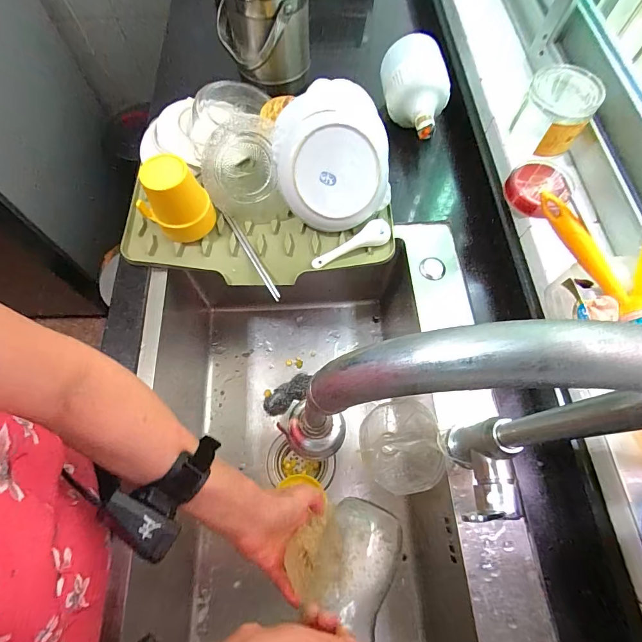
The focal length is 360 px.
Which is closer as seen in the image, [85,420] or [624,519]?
[85,420]

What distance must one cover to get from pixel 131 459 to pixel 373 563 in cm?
31.8

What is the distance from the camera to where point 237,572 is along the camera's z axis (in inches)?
21.34

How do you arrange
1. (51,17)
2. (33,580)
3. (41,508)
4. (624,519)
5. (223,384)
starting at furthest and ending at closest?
(51,17)
(223,384)
(624,519)
(41,508)
(33,580)

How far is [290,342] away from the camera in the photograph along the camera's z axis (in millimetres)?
681

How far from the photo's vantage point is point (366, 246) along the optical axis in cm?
53.6

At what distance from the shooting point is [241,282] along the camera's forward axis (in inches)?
21.17

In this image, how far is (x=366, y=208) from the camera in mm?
519

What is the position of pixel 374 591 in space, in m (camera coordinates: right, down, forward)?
(0.064, 0.322, 0.433)

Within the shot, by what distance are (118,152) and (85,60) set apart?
0.284 m

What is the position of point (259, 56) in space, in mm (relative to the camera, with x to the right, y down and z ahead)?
(-103, -439, 604)

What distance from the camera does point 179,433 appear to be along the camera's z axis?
34.2 cm

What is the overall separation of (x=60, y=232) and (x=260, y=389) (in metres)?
1.381

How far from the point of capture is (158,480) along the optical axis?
332 millimetres

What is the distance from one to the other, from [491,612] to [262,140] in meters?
0.614

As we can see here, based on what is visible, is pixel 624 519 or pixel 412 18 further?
pixel 412 18

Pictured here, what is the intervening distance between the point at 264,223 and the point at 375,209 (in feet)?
0.553

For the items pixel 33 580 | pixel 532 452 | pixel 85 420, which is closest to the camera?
pixel 33 580

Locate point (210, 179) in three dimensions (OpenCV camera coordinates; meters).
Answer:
(-0.163, -0.209, 0.538)

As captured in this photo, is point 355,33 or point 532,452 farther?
point 355,33

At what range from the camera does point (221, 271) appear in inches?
20.92

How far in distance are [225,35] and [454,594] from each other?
38.62 inches

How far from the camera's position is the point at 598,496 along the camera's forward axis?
0.370m
